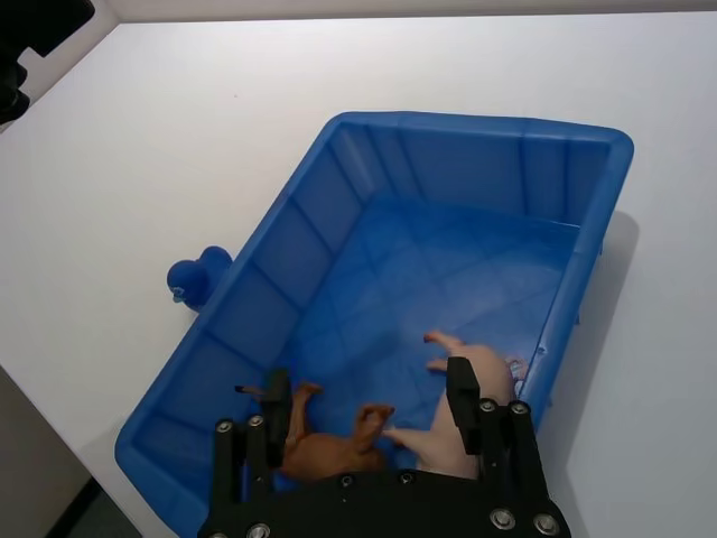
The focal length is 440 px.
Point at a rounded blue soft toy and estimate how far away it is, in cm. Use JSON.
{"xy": [193, 280], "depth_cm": 32.0}
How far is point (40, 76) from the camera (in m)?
0.708
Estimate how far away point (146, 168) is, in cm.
48.9
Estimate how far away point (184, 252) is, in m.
0.398
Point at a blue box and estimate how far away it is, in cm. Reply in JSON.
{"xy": [417, 223], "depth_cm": 31.1}
